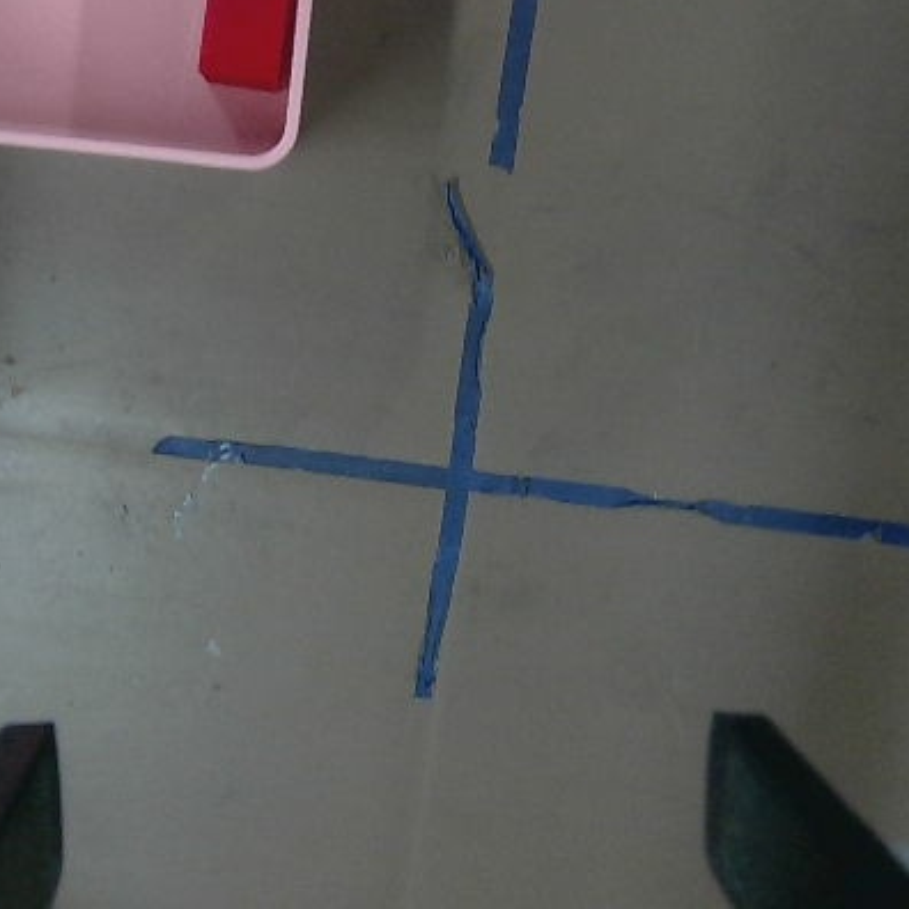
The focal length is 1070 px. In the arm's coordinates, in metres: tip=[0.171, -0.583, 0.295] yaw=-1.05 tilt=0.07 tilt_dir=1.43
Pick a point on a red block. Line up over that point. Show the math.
Red block: at (251, 1)
Spot straight below the gripper: (367, 442)
Gap right in the image ≈ -0.042 m
Gap up in the image ≈ 0.178 m
Image right, in the arm's axes = (cos(yaw), sin(yaw)) = (cos(-1.05), sin(-1.05)) = (0.498, -0.867)
Image up, in the arm's axes = (-sin(yaw), cos(yaw)) = (0.867, 0.498)
Move = gap right × image right + gap up × image up = -0.042 × (0.498, -0.867) + 0.178 × (0.867, 0.498) = (0.133, 0.125) m
New position = tip + move = (0.171, -0.583) + (0.133, 0.125) = (0.304, -0.458) m
Length of the move = √(0.133² + 0.125²) = 0.183 m
Lined up to begin with (within 0.02 m)? 0.183 ≥ 0.02, so no
